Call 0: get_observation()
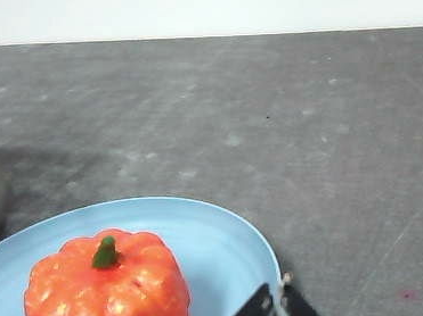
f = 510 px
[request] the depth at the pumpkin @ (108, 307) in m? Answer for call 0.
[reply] around 0.233 metres
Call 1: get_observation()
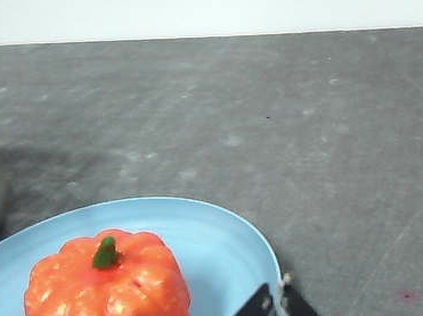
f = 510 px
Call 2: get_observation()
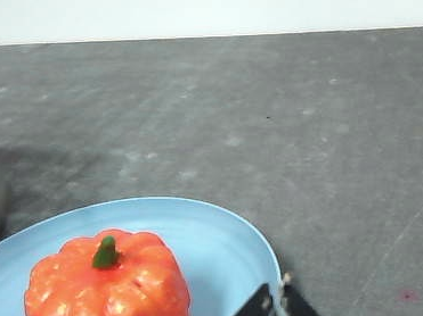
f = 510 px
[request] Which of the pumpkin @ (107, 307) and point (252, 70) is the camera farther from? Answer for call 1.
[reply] point (252, 70)
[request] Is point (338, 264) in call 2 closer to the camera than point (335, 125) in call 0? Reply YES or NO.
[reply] YES
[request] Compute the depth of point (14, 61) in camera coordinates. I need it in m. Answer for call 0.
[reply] around 0.806 metres
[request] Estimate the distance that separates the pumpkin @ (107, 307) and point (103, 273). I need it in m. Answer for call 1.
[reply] around 0.020 metres
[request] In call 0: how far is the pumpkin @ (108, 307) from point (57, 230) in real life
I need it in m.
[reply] around 0.137 metres
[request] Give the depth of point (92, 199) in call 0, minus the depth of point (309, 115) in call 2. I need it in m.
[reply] -0.075 metres
